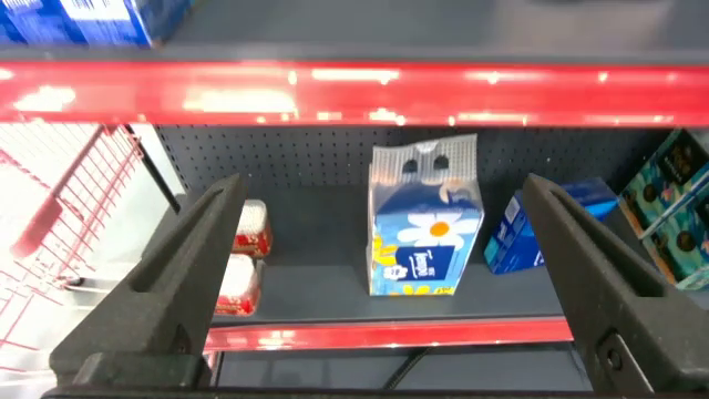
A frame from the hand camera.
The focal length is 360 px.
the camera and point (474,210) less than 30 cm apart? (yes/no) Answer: No
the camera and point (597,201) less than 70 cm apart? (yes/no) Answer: Yes
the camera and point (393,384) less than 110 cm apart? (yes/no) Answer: Yes
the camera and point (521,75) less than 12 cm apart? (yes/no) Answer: No
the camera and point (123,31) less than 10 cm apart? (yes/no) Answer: No
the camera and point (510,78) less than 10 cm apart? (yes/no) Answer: No
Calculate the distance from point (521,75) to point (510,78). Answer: ~0.8 cm
